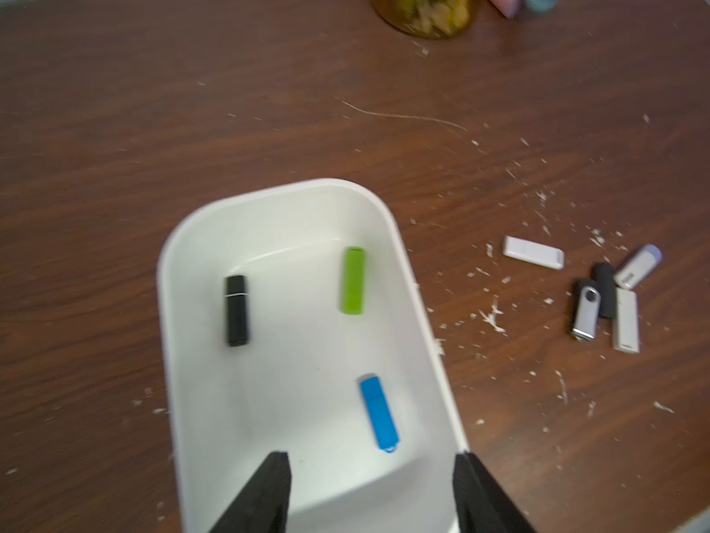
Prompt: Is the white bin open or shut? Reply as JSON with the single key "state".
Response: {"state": "open"}

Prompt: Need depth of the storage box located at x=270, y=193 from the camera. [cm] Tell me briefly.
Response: The range from the camera to the storage box located at x=270, y=193 is 23.4 centimetres.

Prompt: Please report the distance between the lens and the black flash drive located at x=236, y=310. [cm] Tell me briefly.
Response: The range from the camera to the black flash drive located at x=236, y=310 is 25.8 centimetres.

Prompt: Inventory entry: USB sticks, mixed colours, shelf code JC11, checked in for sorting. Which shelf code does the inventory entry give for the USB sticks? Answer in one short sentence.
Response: The shelf code is JC11.

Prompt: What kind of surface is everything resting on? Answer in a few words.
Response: A dark brown wood-look tabletop

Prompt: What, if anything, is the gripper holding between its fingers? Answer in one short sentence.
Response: The gripper isn't holding anything.

